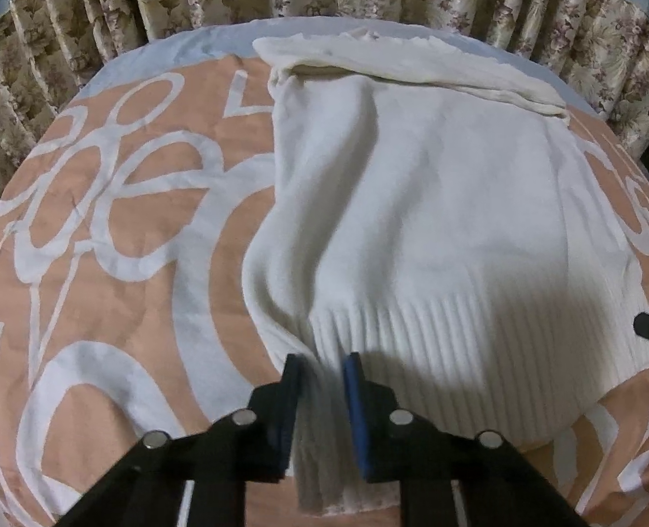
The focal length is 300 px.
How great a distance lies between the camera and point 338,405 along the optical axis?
113 millimetres

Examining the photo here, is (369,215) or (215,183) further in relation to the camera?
(215,183)

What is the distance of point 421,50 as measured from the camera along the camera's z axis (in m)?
0.342

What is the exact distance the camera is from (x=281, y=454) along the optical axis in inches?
2.52

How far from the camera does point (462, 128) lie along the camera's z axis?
0.225 meters

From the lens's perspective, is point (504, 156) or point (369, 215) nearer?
point (369, 215)

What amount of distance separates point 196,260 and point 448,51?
0.479m

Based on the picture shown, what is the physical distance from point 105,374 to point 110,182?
0.523 ft

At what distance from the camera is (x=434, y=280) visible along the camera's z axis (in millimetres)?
145

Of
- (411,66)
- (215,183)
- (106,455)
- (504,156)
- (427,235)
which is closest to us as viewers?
(106,455)

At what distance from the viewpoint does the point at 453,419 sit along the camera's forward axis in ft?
0.365

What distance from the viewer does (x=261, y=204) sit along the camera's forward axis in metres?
0.178

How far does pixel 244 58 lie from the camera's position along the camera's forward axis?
0.312m

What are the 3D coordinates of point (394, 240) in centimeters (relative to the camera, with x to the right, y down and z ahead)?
(3.8, -1.3, 15.9)

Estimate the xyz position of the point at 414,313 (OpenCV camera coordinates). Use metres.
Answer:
(0.043, 0.024, 0.136)

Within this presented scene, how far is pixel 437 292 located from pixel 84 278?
212 mm

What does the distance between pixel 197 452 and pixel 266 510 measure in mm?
62

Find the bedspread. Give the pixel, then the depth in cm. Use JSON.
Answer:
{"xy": [127, 236], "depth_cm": 16.2}
